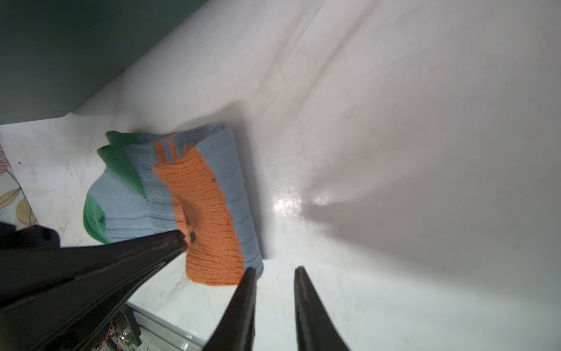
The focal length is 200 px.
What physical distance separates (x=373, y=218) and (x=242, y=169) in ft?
0.254

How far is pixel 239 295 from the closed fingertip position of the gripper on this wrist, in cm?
2.4

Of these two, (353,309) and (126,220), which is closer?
(353,309)

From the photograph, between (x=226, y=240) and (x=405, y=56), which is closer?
(x=405, y=56)

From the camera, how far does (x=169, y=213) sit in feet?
0.514

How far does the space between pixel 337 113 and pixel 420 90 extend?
0.031 m

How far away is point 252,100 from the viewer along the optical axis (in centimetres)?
10.6

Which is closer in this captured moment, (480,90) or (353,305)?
(480,90)

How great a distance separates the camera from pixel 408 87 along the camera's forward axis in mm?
75

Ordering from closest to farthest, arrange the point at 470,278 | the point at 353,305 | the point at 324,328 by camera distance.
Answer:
the point at 324,328
the point at 470,278
the point at 353,305

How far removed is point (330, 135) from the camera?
9.3 cm

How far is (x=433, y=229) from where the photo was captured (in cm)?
8.5

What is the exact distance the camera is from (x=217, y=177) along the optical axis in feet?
0.334

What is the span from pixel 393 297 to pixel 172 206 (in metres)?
0.155

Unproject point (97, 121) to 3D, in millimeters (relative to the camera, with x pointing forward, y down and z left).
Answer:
(193, -42, 174)

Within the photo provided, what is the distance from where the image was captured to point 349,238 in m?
0.105

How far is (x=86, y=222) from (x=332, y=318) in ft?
0.993

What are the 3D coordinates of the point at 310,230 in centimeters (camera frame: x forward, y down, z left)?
(11.5, 3.5, -2.2)

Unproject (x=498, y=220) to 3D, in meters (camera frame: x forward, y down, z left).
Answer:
(0.074, 0.019, -0.085)

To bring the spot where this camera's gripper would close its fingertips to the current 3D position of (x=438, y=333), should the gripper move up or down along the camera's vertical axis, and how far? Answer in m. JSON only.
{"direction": "down", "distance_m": 0.027}

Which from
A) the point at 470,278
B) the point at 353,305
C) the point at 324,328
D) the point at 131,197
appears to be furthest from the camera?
the point at 131,197

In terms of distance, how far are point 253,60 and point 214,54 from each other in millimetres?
26

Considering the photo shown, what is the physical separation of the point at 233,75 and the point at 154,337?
15.34 inches

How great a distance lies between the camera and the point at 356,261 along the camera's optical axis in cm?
10.7

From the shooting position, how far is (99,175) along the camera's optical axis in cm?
22.7

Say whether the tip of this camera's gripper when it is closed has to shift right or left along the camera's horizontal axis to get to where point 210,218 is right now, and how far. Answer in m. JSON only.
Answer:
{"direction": "left", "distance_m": 0.036}

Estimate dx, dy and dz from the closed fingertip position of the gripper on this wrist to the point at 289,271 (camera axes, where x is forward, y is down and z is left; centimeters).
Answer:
(3.8, 1.6, -1.2)
